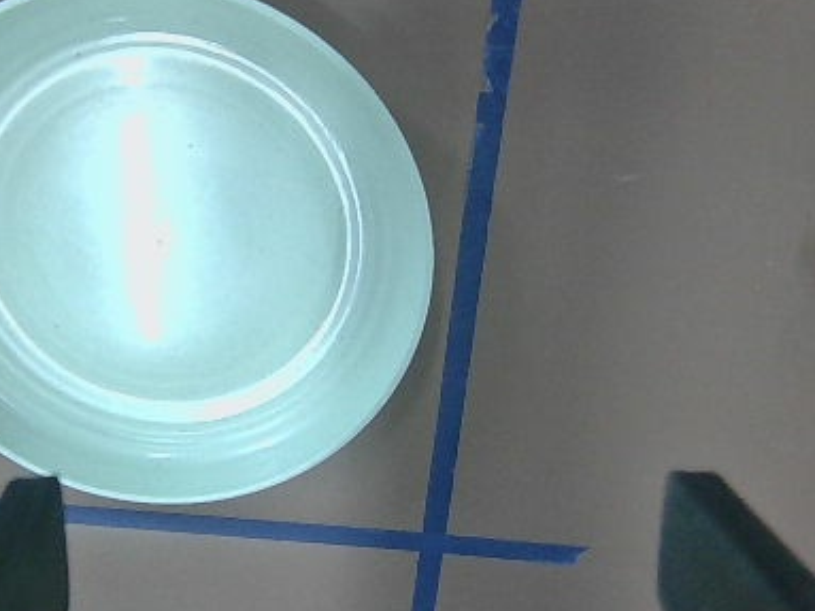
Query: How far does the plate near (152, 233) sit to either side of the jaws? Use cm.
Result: 6.6 to the left
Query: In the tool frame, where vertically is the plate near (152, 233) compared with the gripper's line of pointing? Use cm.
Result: 0.5 up
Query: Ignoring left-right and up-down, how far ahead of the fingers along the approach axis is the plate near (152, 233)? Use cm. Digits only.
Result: 20.7
